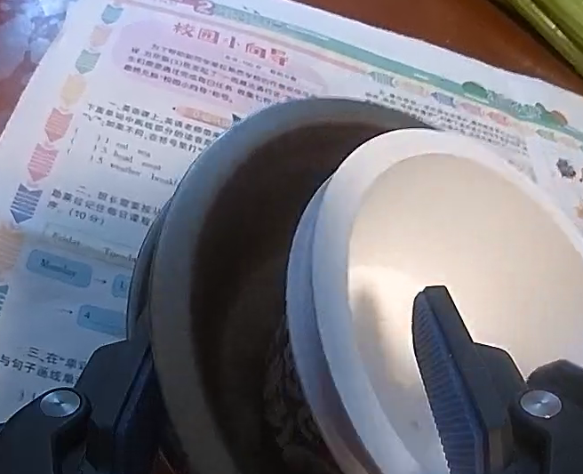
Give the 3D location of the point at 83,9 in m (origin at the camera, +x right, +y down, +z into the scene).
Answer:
(-0.106, -0.110, 0.243)

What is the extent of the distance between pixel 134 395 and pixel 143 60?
0.19 m

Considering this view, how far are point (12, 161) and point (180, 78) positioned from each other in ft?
0.29

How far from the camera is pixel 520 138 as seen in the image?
31.7cm

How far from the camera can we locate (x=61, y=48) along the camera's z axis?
0.736ft

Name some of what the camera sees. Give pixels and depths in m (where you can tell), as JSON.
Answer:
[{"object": "newspaper", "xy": [158, 81], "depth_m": 0.236}, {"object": "dark metal bowl", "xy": [229, 259]}, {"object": "white bowl", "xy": [487, 259], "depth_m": 0.155}]

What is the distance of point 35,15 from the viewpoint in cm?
23.0

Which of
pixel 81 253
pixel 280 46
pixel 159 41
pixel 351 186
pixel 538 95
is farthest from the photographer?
pixel 538 95

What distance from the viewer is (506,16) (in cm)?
41.7

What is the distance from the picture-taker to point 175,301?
0.10 meters

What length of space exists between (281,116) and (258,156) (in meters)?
0.01

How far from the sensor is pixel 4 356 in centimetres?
15.4

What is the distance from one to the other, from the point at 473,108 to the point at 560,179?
71mm

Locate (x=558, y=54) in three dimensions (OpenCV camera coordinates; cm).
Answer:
(23.3, -15.2, 41.7)

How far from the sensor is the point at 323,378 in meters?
0.09

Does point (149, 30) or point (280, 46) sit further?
point (280, 46)

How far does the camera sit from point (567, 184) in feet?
1.01

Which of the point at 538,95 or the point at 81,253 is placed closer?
the point at 81,253
